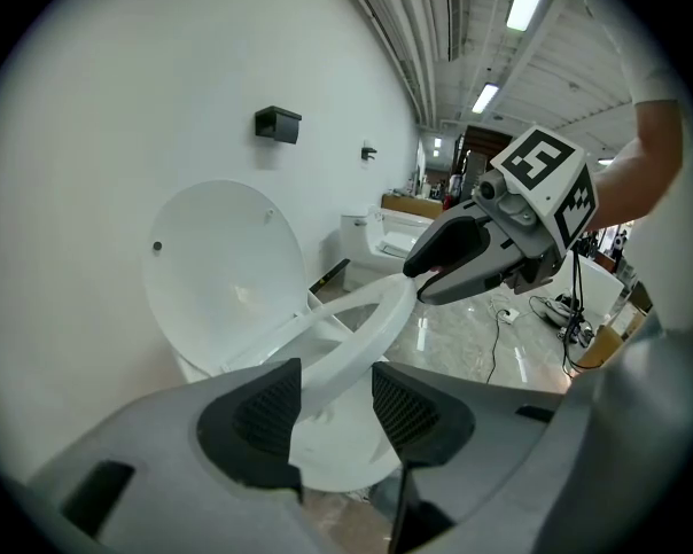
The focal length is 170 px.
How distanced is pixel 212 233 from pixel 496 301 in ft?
6.909

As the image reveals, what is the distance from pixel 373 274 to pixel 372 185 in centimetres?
120.0

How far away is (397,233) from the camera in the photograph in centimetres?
129.0

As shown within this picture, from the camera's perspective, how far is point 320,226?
118.5 cm

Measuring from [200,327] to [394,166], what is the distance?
123.44 inches

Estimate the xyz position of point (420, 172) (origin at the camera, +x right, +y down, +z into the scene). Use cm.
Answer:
(247.1, -343.4, 503.5)

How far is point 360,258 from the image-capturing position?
3.996ft

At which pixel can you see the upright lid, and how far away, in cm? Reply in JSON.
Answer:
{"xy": [217, 272], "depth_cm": 31.8}

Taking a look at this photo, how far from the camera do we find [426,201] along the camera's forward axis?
209.8 cm

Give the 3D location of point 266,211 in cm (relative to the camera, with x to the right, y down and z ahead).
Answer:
(-19.2, -16.0, 38.1)

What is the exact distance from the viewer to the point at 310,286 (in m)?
1.296

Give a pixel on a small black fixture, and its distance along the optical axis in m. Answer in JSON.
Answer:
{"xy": [278, 124], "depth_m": 0.506}

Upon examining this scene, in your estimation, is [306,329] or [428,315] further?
[428,315]

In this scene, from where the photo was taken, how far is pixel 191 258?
0.265 metres

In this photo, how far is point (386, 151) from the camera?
6.532 feet

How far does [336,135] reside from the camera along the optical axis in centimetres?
100.8

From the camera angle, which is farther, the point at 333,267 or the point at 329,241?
the point at 333,267

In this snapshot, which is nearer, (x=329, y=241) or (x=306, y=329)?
(x=306, y=329)

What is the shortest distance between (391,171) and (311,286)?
2301 mm

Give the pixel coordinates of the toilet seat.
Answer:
[355,336]

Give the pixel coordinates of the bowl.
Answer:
[344,455]
